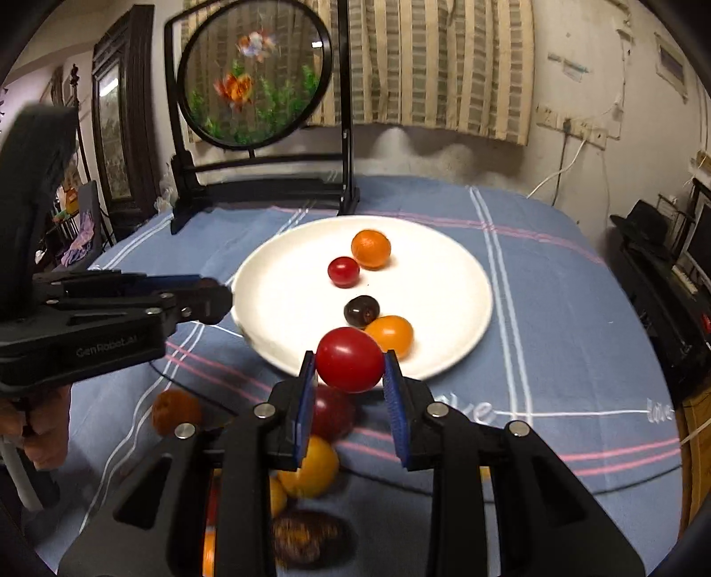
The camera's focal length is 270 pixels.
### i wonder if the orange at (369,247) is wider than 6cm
No.

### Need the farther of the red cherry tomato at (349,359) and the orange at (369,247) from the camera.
orange

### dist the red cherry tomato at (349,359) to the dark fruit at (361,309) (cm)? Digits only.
12.4

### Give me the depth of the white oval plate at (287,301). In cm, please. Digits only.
27.5

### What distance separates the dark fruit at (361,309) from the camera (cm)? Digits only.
23.0

